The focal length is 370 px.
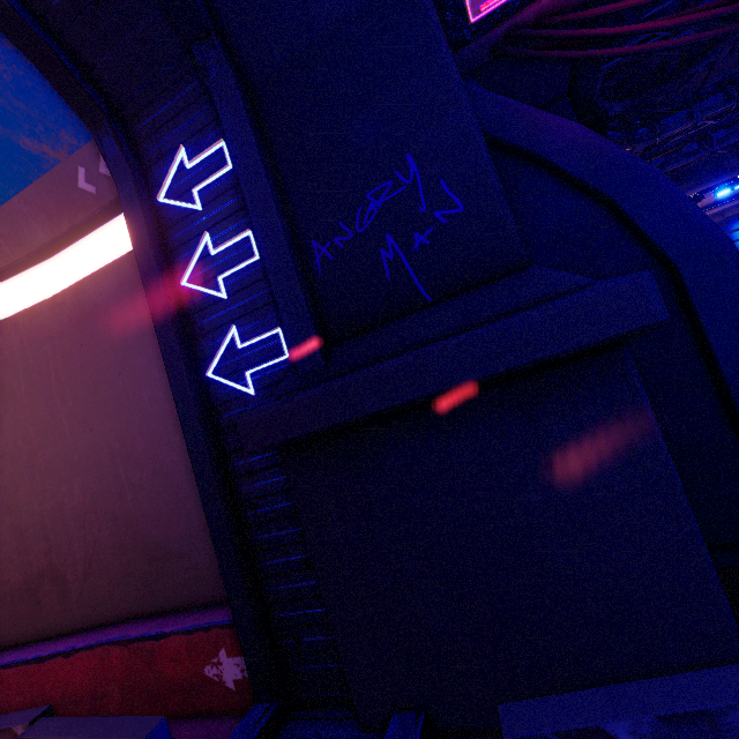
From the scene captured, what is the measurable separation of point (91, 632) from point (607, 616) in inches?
331

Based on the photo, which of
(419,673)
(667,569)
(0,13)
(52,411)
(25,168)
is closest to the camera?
(667,569)

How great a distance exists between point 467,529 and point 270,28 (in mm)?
6647

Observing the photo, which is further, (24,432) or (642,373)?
(24,432)

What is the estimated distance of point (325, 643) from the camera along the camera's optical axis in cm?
485

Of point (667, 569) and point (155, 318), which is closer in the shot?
point (667, 569)

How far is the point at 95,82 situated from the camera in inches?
215

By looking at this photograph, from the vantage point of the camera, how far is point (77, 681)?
623 centimetres

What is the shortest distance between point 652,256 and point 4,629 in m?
13.6

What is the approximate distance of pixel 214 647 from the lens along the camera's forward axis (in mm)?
5469

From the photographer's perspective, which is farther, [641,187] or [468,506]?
[641,187]

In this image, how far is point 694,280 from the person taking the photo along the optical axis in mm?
5215

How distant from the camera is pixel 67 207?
6.57m

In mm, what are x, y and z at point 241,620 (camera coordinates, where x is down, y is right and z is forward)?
(3441, -1748, 5062)

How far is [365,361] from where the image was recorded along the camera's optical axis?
4.26m

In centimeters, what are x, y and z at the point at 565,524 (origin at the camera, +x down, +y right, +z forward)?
(148, 187, 353)

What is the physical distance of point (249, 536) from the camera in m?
5.25

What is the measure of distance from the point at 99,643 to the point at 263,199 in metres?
7.62

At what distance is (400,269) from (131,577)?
722cm

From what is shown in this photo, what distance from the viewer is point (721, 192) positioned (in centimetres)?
767

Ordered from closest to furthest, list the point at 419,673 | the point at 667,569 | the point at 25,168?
the point at 667,569 → the point at 419,673 → the point at 25,168

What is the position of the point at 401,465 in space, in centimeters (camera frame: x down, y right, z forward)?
(106, 35, 408)

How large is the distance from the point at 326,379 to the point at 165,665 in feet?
17.7
